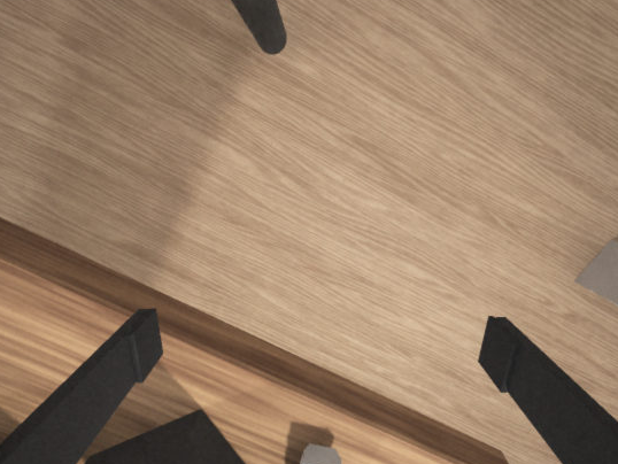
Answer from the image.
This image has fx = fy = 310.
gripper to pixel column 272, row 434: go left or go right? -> left
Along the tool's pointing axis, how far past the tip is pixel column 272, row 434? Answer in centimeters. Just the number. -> 4.9
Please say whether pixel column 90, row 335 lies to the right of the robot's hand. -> Nope.
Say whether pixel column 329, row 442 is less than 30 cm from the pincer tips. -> Yep.
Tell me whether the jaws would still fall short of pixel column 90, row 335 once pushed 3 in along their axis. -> Nope.
